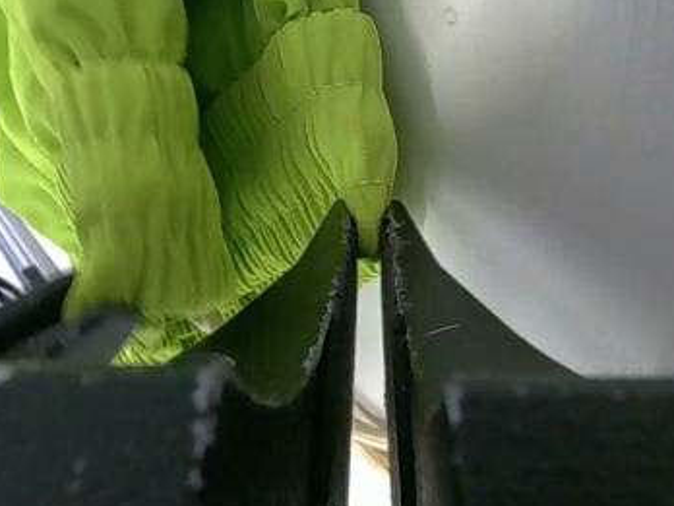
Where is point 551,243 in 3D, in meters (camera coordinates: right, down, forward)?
(0.038, -0.002, 0.129)

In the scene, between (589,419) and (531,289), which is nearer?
(589,419)

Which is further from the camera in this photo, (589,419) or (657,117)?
(657,117)

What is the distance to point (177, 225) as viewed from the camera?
0.140 metres

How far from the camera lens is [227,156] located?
0.545 ft

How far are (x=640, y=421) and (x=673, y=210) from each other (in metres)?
0.082

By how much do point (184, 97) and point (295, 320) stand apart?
0.072 m

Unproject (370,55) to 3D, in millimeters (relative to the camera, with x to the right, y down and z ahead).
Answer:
(7, -40, 144)

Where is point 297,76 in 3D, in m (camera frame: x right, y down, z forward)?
(-0.008, -0.036, 0.145)

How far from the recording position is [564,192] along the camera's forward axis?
12.2 cm

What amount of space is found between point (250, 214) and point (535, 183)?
66 millimetres

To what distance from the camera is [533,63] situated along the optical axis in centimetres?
11.9

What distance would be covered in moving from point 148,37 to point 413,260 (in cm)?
7.2

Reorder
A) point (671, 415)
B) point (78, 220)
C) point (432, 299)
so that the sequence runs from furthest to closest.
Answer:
1. point (78, 220)
2. point (432, 299)
3. point (671, 415)

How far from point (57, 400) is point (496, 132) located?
108 mm

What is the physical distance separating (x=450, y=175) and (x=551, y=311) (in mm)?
33

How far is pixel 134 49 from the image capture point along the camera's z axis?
0.468ft

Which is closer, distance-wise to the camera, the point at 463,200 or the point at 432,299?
the point at 432,299

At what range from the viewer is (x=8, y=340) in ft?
0.404

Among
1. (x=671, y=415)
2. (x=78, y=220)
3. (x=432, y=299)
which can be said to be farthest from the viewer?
(x=78, y=220)

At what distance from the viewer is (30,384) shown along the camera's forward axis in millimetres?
37

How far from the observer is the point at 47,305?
5.10 inches

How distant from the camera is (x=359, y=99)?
0.468ft
